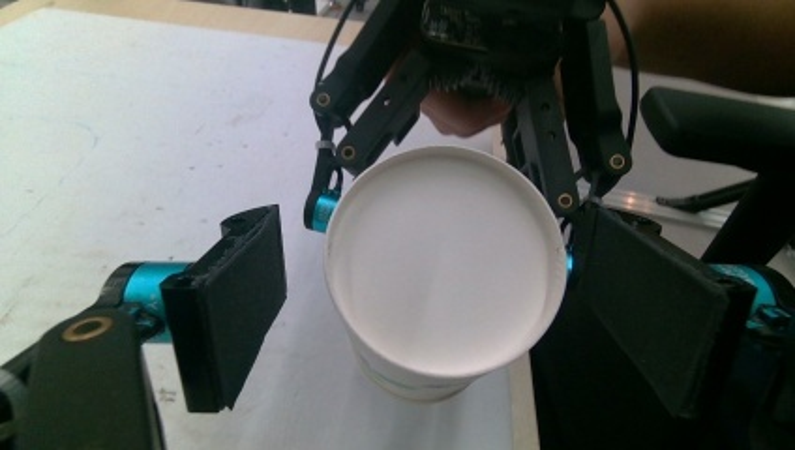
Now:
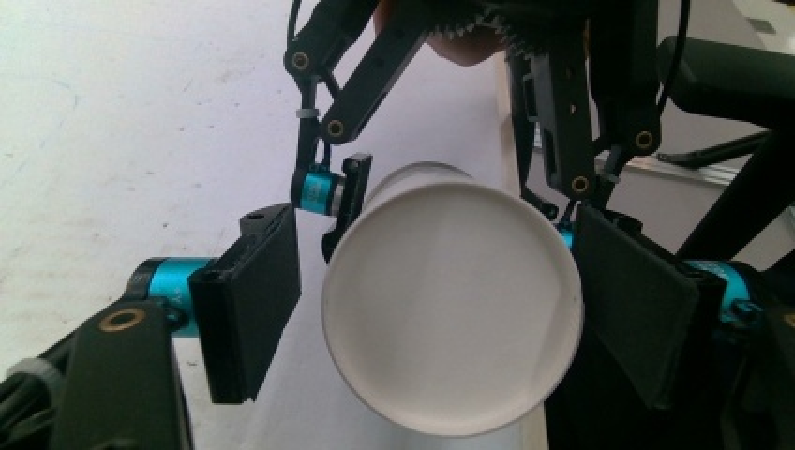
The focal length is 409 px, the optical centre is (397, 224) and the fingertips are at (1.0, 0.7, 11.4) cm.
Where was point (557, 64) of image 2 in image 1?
[535, 102]
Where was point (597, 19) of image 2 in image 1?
[569, 72]
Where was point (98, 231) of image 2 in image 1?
[106, 263]
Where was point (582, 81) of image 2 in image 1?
[557, 115]
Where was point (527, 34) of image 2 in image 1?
[509, 80]
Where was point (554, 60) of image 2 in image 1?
[532, 100]
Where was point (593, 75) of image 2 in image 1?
[568, 117]
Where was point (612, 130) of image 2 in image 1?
[589, 160]
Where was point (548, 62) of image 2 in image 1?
[528, 103]
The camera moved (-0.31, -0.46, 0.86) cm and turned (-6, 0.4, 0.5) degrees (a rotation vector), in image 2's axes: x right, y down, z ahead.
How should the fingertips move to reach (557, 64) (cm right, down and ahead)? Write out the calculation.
Match in image 1: (535, 102)
Lens distortion: small, but the shift is too small to rely on once the turn is undone
Depth by eye: about 12.1 cm
Right of the camera = (x - centre x) * depth / focal length = (557 - 397) * 12.1 / 409 = 4.7 cm
Down from the camera = (y - centre y) * depth / focal length = (64 - 224) * 12.1 / 409 = -4.7 cm
From the fingertips = (right, down, depth) - fingertips = (4.7, -4.7, 12.1) - (1.0, 0.7, 11.4) = (3.7, -5.4, 0.7) cm
Between the fingers? no
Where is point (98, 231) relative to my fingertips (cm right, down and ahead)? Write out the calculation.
Match in image 1: (106, 263)
Lens distortion: small
Corrected for the turn = (106, 263) rotated by (6, -0.4, -0.5) degrees = (103, 223)
Parallax in y = 223 - 231 = -8 px, too small to triangulate
Depth by eye: about 22.6 cm
Right of the camera: about -16.8 cm
Down from the camera: about 0.4 cm
From the fingertips = (right, down, depth) - fingertips = (-16.8, 0.4, 22.6) - (1.0, 0.7, 11.4) = (-17.8, -0.3, 11.2) cm
Between the fingers? no
